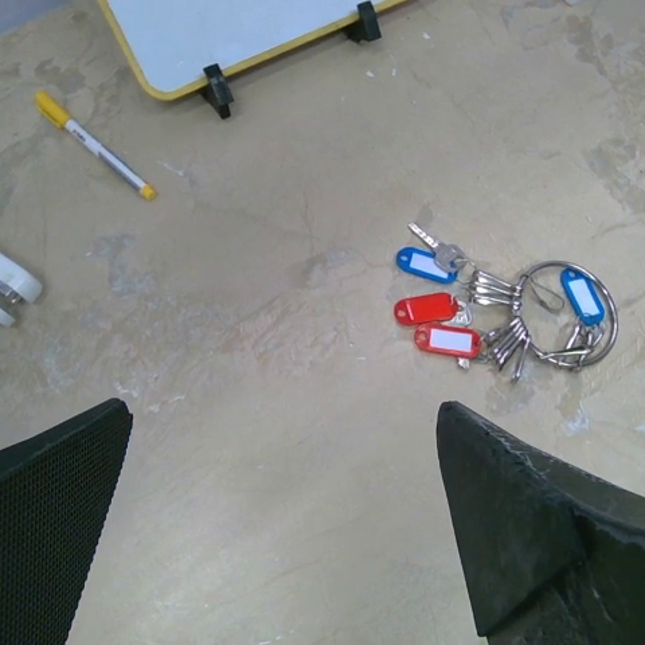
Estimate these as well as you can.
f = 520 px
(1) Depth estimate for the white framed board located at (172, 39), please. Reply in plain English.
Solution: As far as I can tell, the white framed board located at (172, 39) is 41 centimeters from the camera.
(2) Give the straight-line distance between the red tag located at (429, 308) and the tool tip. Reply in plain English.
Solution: The gap between the jaw tips and the red tag located at (429, 308) is about 27 centimeters.
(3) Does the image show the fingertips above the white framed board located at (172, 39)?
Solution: No.
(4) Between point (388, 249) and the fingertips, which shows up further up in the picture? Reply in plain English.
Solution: In the picture, point (388, 249) appears further up.
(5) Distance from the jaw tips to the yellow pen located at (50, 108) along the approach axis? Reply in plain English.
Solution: Counting only the direction the gripper points, the yellow pen located at (50, 108) is ahead of the jaw tips by 35 centimeters.
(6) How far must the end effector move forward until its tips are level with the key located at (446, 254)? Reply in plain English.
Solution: Measured along the approach axis, the fingertips are short of the key located at (446, 254) by 24 centimeters.
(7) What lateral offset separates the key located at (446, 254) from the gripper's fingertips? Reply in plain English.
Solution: The lateral move that lines the hand up with the key located at (446, 254) is 12 centimeters to the right.
